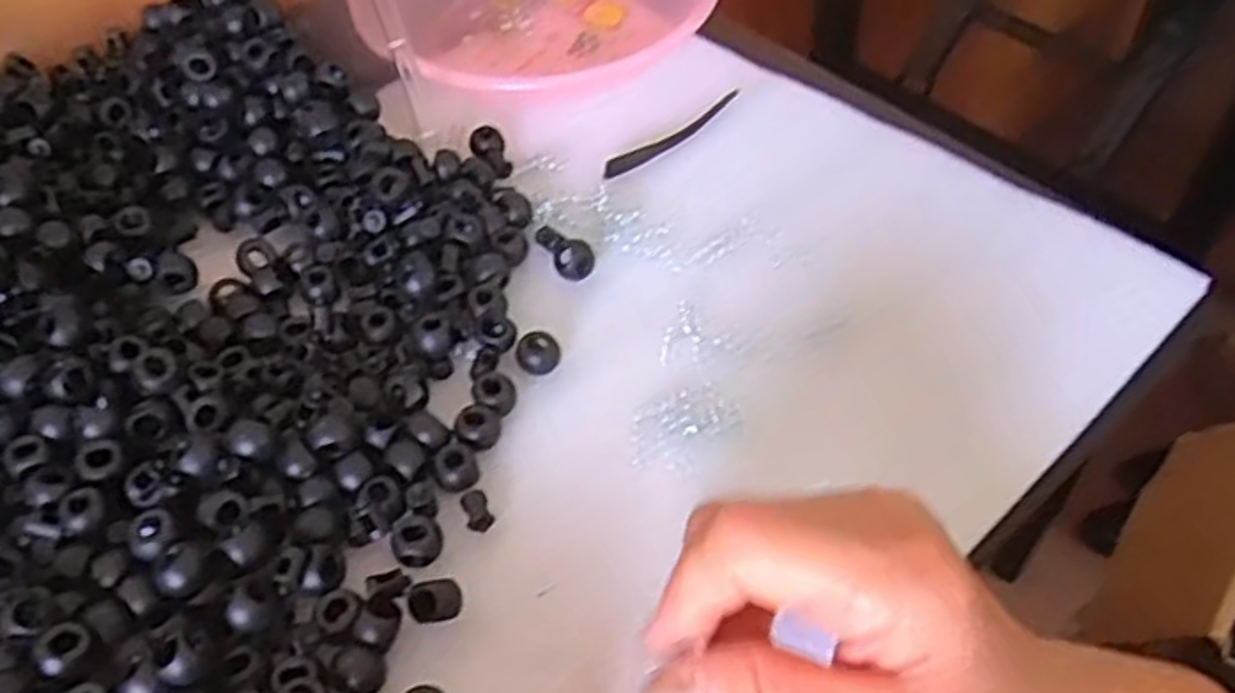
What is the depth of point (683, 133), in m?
0.484
